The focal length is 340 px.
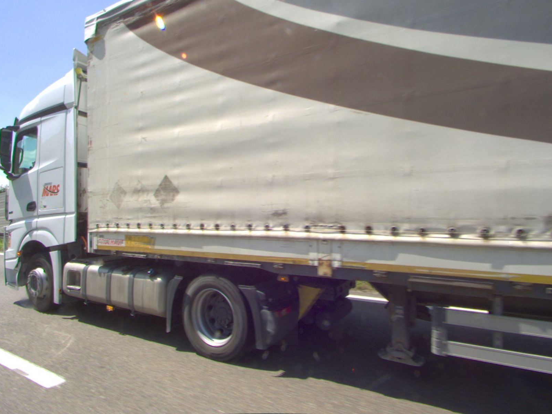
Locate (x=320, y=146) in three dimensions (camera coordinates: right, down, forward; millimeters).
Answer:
(385, -500, 2954)

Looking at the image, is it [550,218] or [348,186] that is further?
[348,186]

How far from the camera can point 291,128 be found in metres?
3.07

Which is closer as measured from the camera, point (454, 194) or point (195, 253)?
point (454, 194)

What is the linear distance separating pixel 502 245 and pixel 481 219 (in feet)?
0.66

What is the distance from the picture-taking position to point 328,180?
289 cm

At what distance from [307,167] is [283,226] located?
0.56 metres

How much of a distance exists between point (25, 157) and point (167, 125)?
361 centimetres

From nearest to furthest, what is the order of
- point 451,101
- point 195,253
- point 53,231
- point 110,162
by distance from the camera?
1. point 451,101
2. point 195,253
3. point 110,162
4. point 53,231

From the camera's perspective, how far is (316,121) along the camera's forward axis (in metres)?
2.97

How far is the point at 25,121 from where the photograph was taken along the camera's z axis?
5665 millimetres

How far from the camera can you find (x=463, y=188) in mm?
2439

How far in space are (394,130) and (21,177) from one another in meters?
5.90

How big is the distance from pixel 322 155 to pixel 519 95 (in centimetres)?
140

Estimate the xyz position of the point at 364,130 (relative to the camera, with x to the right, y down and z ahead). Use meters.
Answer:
(0.72, -0.60, 2.79)

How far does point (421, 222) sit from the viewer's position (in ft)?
8.39

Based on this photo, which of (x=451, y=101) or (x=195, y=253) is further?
(x=195, y=253)

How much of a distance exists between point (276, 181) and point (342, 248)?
2.74 feet

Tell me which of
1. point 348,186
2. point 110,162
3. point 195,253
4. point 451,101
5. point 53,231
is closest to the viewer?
point 451,101

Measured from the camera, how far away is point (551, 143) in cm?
222

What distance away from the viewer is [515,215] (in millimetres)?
2287

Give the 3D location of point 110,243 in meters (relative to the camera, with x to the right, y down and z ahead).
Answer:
(-2.10, 0.45, 4.25)

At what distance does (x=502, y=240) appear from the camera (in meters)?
2.31
